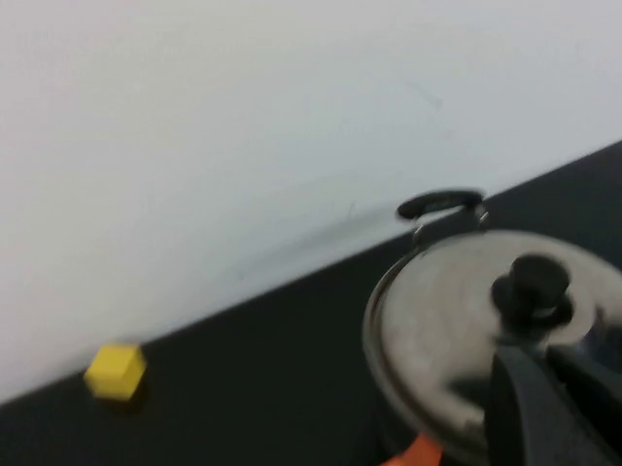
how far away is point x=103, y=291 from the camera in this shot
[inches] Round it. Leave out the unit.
23
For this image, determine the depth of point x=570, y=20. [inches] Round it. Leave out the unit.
25
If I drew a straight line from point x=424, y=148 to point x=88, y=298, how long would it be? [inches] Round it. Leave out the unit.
15
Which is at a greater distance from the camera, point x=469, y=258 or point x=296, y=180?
point x=296, y=180
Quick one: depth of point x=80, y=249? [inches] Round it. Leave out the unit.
21
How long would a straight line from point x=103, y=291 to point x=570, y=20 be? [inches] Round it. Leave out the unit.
22
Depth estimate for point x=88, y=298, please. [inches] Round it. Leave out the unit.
22
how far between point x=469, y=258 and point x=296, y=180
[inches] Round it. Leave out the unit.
8
